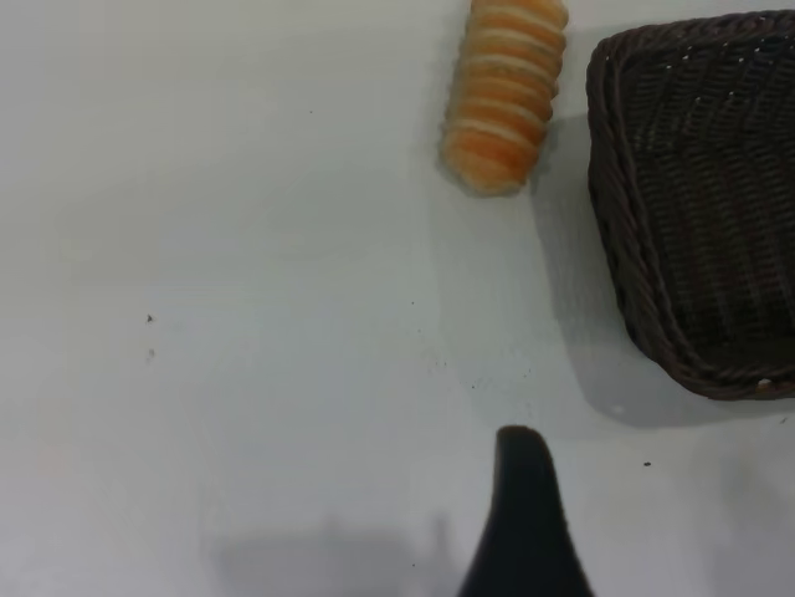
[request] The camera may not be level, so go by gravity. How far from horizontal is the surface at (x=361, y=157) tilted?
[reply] ~0 degrees
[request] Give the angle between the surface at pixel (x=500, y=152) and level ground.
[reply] ~20 degrees
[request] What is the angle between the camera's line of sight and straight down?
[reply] ~17 degrees
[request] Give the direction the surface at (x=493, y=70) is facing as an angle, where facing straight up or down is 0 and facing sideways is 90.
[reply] ~13 degrees
